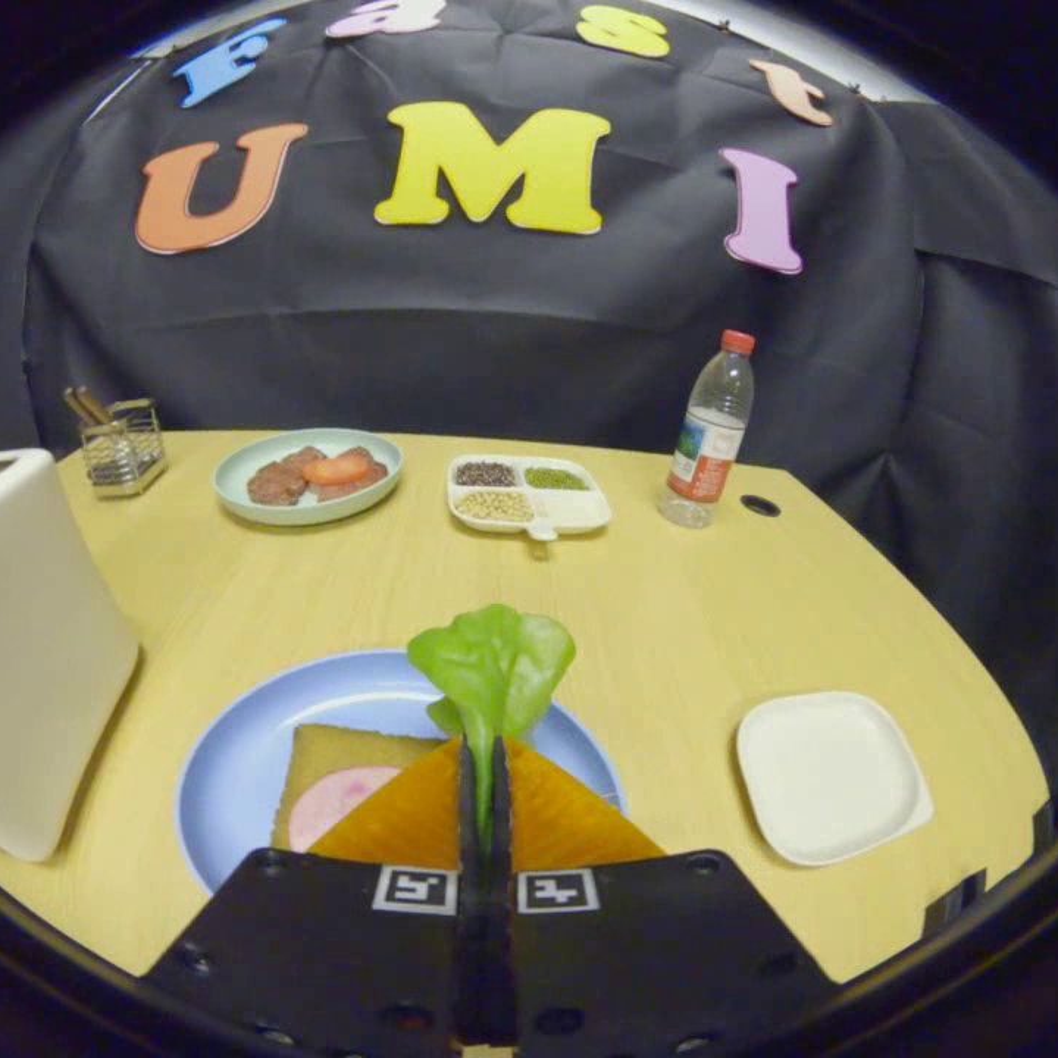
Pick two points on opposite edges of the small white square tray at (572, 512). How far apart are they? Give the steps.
Physical size ≈ 16.6 cm
Edges: (447, 491), (607, 503)
Size in pixels = √((607 − 447)² + (503 − 491)²) = 160 px
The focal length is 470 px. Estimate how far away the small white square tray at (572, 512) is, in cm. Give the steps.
Depth = focal length × physical size / size in pixels = 470 × 16.6 / 160 = 48.8 cm
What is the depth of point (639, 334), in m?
0.690
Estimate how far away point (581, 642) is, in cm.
31.4
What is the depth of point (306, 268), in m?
0.573
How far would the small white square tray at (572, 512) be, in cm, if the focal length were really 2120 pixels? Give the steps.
Depth = focal length × physical size / size in pixels = 2120 × 16.6 / 160 = 219.9 cm
